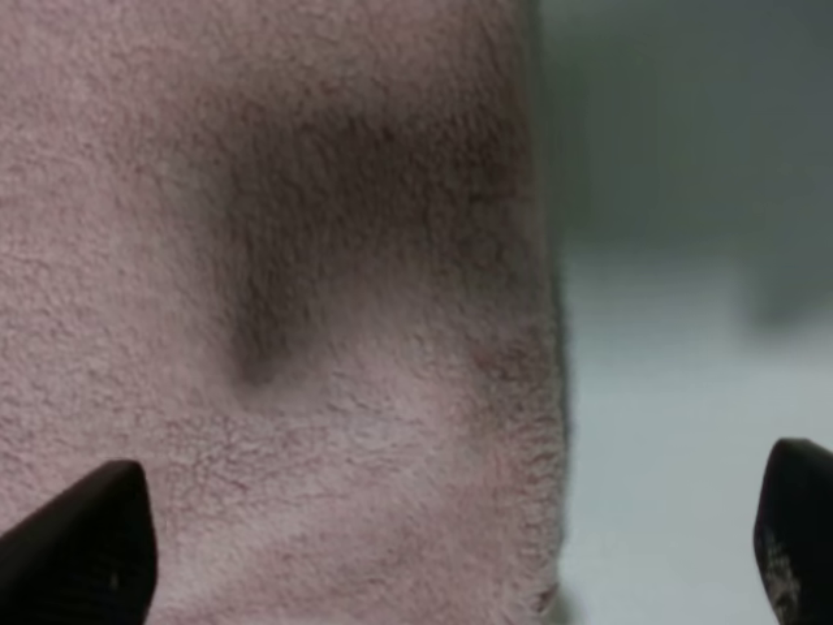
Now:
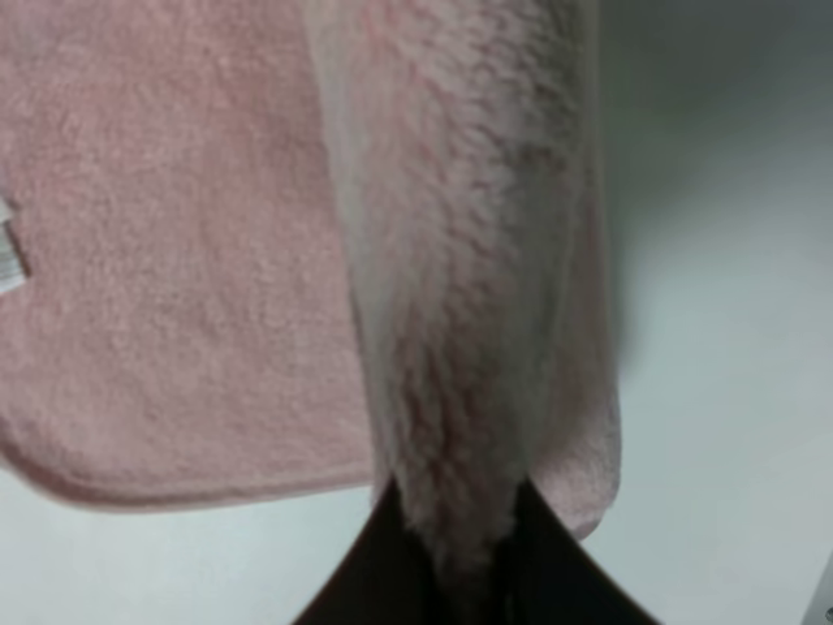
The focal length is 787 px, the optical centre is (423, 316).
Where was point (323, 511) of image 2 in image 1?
out of view
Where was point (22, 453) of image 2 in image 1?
out of view
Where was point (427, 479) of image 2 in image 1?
moved
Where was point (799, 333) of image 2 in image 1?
out of view
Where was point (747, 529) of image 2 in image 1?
out of view
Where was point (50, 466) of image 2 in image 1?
out of view
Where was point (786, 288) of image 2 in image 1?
out of view
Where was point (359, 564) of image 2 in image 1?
on the gripper
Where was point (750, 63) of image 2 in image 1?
out of view
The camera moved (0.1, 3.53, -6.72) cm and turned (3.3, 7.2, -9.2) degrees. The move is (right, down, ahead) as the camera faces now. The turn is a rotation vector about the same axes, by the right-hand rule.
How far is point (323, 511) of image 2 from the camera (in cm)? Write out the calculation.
Same point in image 1: out of view, so can't triangulate
Depth ≈ 24.2 cm
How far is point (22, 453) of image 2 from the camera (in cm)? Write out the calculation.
Same point in image 1: out of view, so can't triangulate
Depth ≈ 23.5 cm
